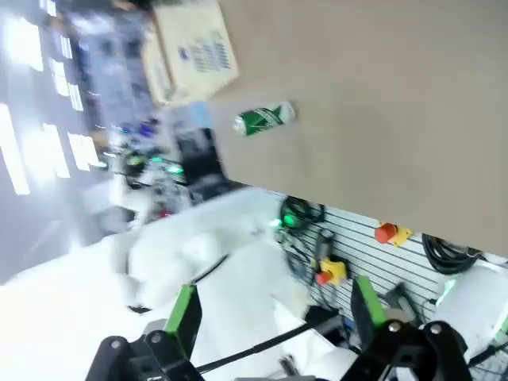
**Estimate the can's real width, not how big it looks in the image. (in inches)**
About 1.8 inches

**What distance separates the can from the camera, in inches?**
About 22.3 inches

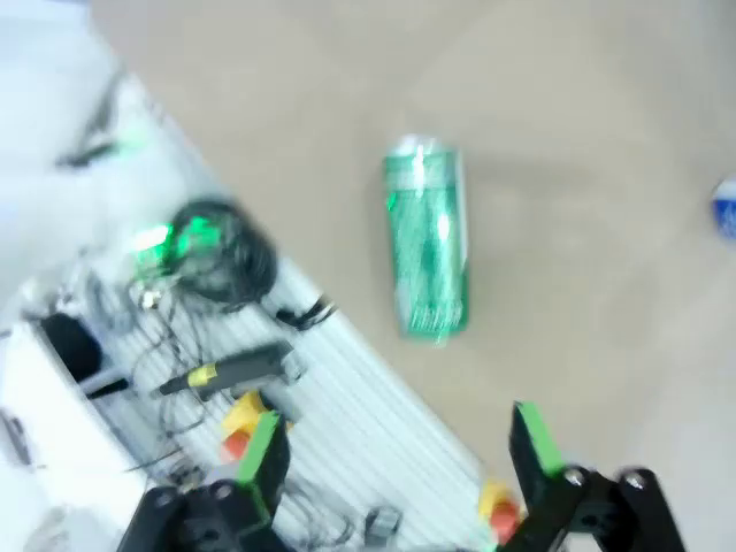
**Estimate the green can's real width, not how big it looks in the image. (in inches)**
About 1.8 inches

**What distance separates the green can from the camera, in inches?**
About 9.6 inches

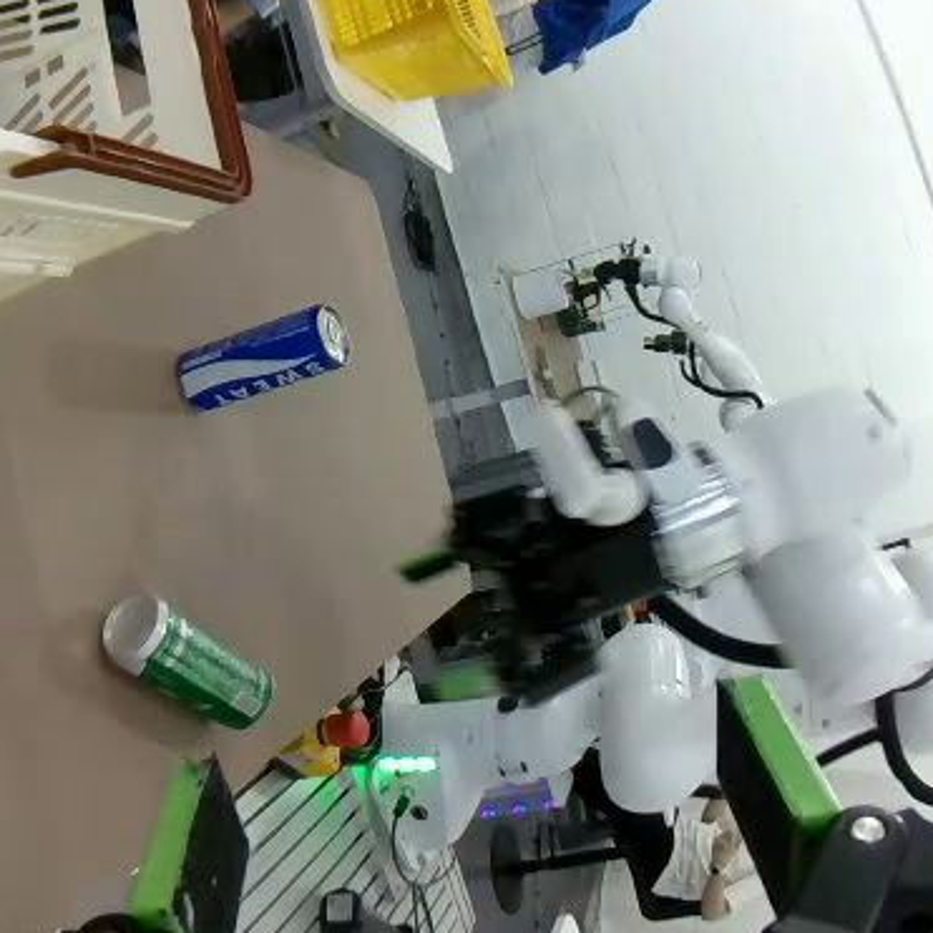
**Estimate the blue can seen at <298, 348>'s real width, not how big it looks in the image. (in inches)**
About 1.9 inches

**What distance separates the green can seen at <152, 642> from the camera, in inches?**
About 21.5 inches

